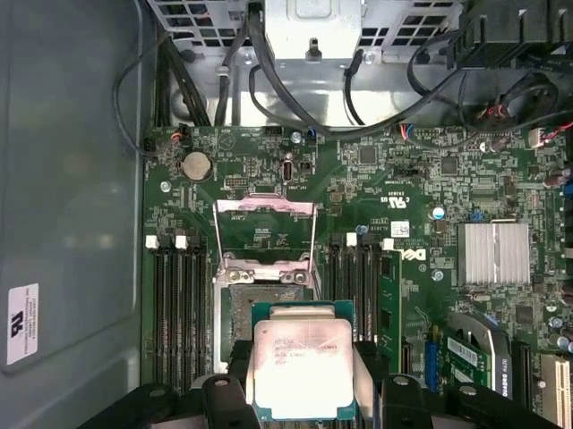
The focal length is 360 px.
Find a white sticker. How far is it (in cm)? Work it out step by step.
Position in the image: (22, 298)
Edges: (21, 359), (23, 286)
Span in the image = sqrt((23 - 21)**2 + (359 - 286)**2) = 73 px
True span ~ 3.0 cm
Distance = focal length * true span / span in the image = 360 * 3.0 / 73 = 14.8 cm
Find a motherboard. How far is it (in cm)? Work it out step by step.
Position in the image: (423, 236)
Edges: (142, 254), (566, 275)
Span in the image = sqrt((566 - 142)**2 + (275 - 254)**2) = 425 px
True span ~ 30.1 cm
Distance = focal length * true span / span in the image = 360 * 30.1 / 425 = 25.5 cm
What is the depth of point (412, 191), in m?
0.253
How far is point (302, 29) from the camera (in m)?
0.176
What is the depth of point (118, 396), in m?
0.233
